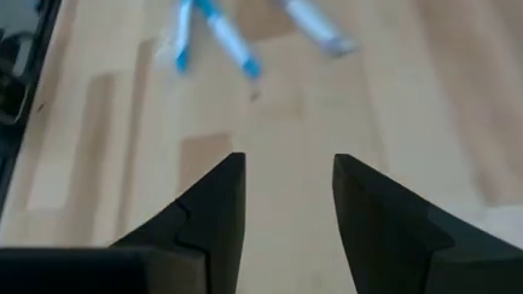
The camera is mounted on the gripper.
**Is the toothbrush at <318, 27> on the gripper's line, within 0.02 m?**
nope

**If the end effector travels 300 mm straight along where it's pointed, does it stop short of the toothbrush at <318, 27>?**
nope

